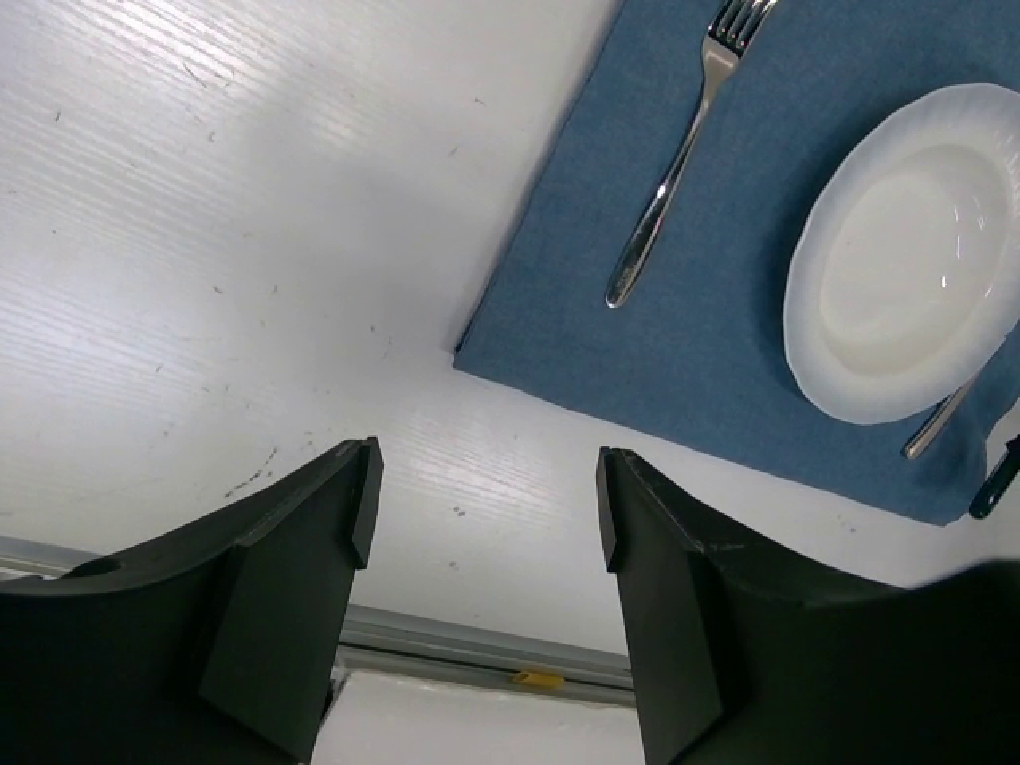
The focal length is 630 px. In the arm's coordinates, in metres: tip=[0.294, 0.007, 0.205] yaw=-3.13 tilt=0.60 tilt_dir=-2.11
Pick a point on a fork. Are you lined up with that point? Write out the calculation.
Fork: at (730, 32)
Going straight down, the gripper lands at: (373, 286)
Offset right in the image ≈ 0.190 m
Offset up in the image ≈ 0.123 m
Image right, in the arm's axes = (cos(yaw), sin(yaw)) = (cos(-3.13), sin(-3.13)) = (-1.000, -0.012)
Image up, in the arm's axes = (-sin(yaw), cos(yaw)) = (0.012, -1.000)
Move = offset right × image right + offset up × image up = 0.190 × (-1.000, -0.012) + 0.123 × (0.012, -1.000) = (-0.189, -0.125) m
Goal = tip + move = (0.294, 0.007) + (-0.189, -0.125) = (0.105, -0.118) m
Distance to move = √((-0.189)² + (-0.125)²) = 0.227 m
Lined up (within 0.02 m)? 0.227 ≥ 0.02, so no
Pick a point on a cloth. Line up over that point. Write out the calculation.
Cloth: at (686, 365)
Going straight down, the gripper lands at: (373, 286)
Offset right in the image ≈ 0.190 m
Offset up in the image ≈ -0.063 m
Image right, in the arm's axes = (cos(yaw), sin(yaw)) = (cos(-3.13), sin(-3.13)) = (-1.000, -0.012)
Image up, in the arm's axes = (-sin(yaw), cos(yaw)) = (0.012, -1.000)
Move = offset right × image right + offset up × image up = 0.190 × (-1.000, -0.012) + (-0.063) × (0.012, -1.000) = (-0.191, 0.061) m
Goal = tip + move = (0.294, 0.007) + (-0.191, 0.061) = (0.103, 0.068) m
Distance to move = √((-0.191)² + 0.061²) = 0.201 m
Lined up to begin with (within 0.02 m)? 0.201 ≥ 0.02, so no
